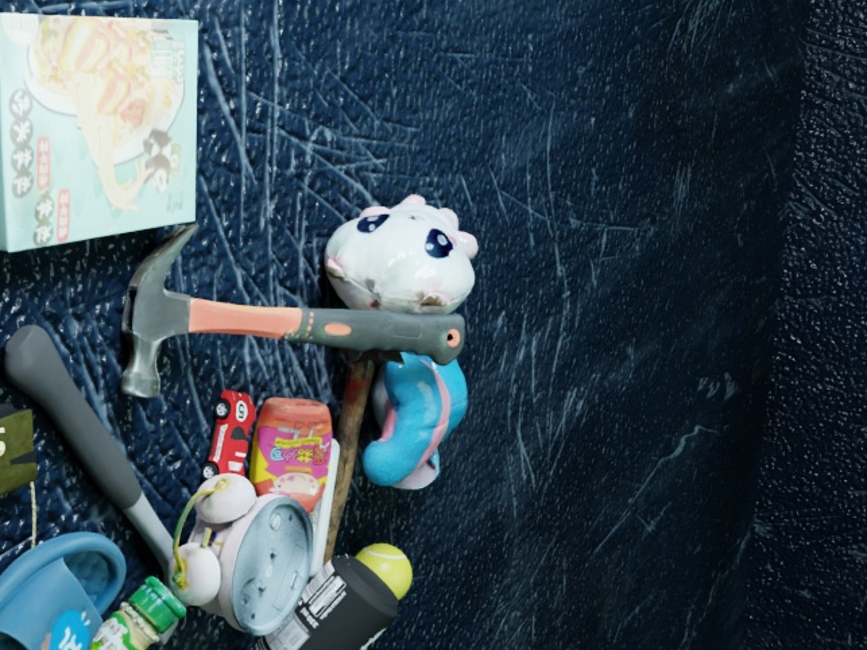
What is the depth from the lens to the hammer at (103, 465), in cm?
94.4
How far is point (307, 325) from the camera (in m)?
1.000
